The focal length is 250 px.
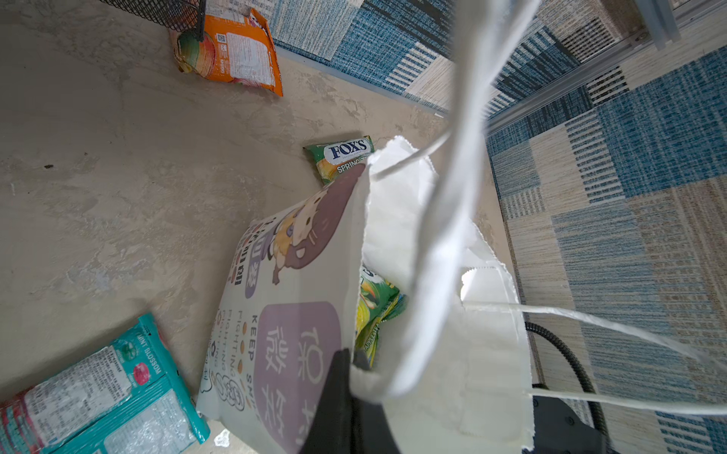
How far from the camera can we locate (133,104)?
12.51 inches

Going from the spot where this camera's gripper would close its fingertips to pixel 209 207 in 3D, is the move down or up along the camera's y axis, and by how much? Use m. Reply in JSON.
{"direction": "up", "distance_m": 0.066}

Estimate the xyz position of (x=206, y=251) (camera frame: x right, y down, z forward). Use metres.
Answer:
(-0.180, 0.039, 0.322)

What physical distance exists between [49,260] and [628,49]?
103.6 centimetres

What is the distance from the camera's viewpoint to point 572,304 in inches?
24.87

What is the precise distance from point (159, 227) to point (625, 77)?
93.9cm

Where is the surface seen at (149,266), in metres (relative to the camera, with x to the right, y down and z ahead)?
(-0.227, 0.051, 0.289)

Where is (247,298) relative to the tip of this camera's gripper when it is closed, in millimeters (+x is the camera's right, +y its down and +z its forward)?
(-75, 5, 97)

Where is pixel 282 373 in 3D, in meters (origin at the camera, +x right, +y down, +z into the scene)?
(-0.033, 0.071, 0.125)

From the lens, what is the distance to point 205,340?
300 millimetres

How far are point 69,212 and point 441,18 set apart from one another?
0.620m

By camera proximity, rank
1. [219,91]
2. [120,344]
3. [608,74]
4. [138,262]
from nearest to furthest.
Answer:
[120,344], [138,262], [219,91], [608,74]

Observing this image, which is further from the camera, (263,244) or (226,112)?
(226,112)

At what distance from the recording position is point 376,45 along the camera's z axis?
1.676 ft

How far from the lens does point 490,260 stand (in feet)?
0.737

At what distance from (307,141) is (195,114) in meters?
0.166

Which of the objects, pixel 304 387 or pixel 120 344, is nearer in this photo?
pixel 304 387

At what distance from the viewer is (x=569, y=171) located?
64.8 cm

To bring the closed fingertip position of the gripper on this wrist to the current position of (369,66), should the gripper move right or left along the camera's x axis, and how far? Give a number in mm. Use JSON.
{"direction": "right", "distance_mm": 47}

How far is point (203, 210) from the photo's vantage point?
1.086 feet

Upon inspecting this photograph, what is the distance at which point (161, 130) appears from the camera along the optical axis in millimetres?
328

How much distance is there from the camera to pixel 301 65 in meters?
0.476

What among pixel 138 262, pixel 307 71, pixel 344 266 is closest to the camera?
pixel 344 266

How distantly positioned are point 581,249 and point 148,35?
94.3 cm

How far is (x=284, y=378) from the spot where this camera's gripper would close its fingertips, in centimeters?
4.7

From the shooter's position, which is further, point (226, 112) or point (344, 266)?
point (226, 112)

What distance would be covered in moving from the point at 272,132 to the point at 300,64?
0.158m
